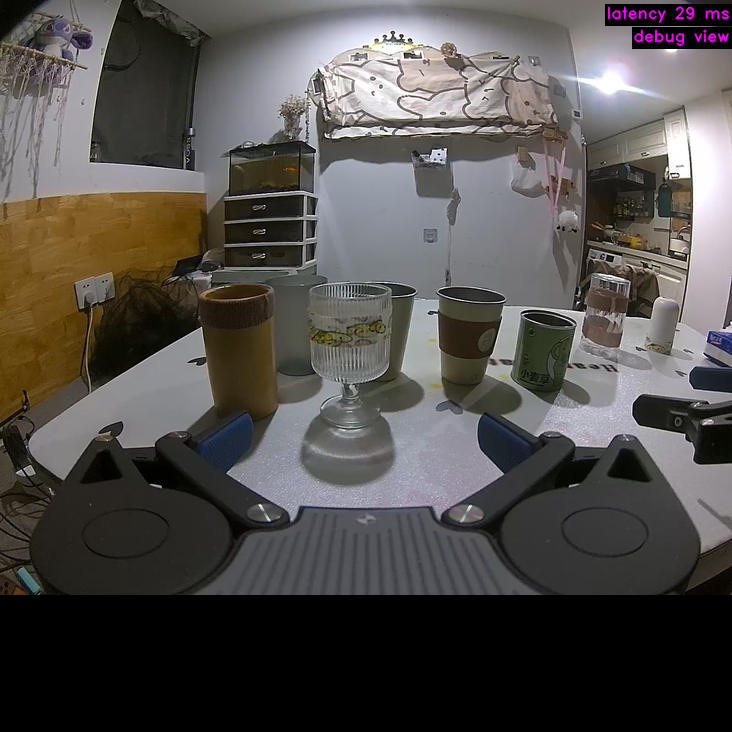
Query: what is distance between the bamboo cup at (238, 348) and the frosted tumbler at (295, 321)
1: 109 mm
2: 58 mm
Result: 1
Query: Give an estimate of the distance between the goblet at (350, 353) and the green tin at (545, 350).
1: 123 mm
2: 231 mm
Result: 2
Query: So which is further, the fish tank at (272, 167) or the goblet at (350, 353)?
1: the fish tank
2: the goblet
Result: 1
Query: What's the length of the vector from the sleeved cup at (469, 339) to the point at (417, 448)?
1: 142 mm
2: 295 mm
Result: 1
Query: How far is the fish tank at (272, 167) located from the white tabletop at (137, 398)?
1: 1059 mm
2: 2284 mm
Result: 1
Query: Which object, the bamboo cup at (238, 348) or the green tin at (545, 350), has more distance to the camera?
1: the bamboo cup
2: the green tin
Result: 2
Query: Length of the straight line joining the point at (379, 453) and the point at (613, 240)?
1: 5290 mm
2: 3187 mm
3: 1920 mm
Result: 2
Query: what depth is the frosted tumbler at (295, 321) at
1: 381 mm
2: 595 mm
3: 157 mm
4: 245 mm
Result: 1
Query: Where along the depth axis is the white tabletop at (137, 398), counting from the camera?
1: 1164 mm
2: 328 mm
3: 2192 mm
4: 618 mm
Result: 2
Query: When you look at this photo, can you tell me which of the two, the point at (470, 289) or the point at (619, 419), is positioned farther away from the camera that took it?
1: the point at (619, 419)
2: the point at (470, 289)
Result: 2
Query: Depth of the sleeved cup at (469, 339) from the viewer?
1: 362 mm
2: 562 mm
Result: 1
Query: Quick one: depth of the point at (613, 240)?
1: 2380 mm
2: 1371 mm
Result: 1
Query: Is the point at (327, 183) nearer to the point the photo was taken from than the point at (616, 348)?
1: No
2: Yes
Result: 1
